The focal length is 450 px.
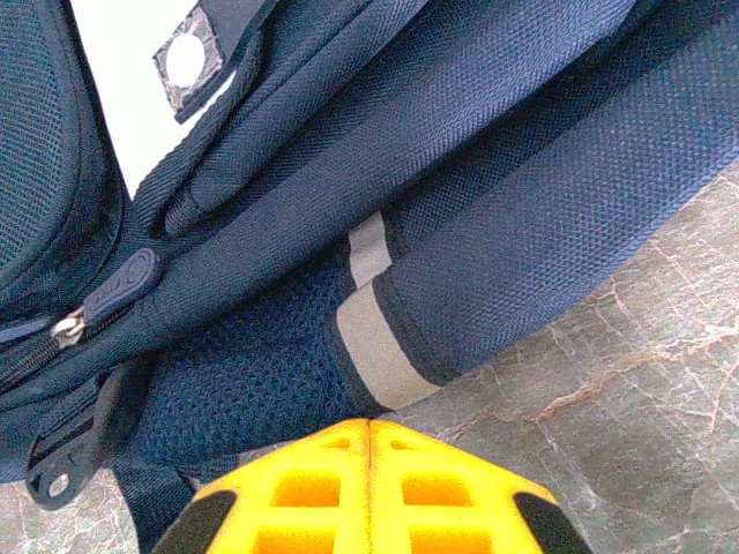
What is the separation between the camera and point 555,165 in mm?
79

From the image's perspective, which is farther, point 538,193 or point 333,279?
point 333,279

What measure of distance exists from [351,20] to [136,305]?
93mm

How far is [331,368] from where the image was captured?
0.10m

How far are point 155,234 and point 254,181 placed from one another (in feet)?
0.13

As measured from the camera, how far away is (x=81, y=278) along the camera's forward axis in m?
0.15

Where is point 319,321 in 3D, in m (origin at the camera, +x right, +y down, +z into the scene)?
(-0.013, 0.011, 0.107)

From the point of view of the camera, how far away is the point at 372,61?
102 millimetres

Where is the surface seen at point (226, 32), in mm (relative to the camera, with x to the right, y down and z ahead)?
(-38, -62, 115)

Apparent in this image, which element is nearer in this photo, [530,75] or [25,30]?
[530,75]

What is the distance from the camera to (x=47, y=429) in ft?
0.47

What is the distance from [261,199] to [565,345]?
9.0 cm

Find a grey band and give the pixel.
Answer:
(372, 335)

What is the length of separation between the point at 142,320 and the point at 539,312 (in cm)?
10.3

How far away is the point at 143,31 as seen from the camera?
0.13 meters

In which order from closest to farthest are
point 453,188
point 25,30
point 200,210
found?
point 453,188 → point 200,210 → point 25,30

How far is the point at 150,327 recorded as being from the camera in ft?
0.40

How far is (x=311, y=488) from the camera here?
7.2 cm
